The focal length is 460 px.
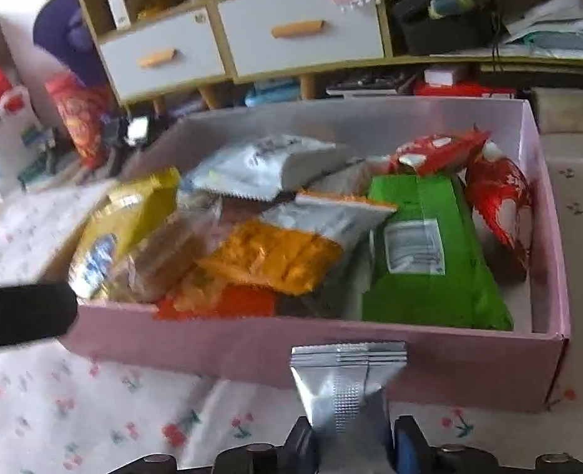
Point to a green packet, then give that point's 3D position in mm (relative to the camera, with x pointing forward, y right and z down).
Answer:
(431, 253), at (164, 50, 5)

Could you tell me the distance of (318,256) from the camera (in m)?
0.161

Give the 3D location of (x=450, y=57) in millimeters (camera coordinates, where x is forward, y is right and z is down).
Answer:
(894, 318, -391)

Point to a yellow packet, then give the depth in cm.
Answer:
[125,233], 23.0 cm

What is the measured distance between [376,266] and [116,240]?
13.7 cm

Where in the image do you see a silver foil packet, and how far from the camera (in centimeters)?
[349, 403], 12.4 centimeters

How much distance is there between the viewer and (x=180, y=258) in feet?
0.610

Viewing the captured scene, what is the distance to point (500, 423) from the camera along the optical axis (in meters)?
0.152

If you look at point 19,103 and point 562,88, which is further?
point 19,103

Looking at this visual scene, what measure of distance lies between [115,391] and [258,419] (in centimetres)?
8.1

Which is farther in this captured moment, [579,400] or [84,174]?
[84,174]

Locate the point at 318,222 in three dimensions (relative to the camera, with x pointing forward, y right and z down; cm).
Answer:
(17.9, 1.0, -0.6)

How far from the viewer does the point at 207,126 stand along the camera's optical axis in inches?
13.76

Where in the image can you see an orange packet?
[268,255]

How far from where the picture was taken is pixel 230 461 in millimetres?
84

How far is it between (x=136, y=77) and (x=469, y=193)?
47.03 inches

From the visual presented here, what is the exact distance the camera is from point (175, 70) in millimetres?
1149

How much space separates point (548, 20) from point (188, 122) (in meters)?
0.830

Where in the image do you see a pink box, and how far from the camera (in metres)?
(257, 349), 0.176 metres

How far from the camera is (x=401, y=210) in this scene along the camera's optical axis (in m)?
0.193

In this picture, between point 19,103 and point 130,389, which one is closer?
point 130,389

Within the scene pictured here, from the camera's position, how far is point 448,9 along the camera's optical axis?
0.813 m
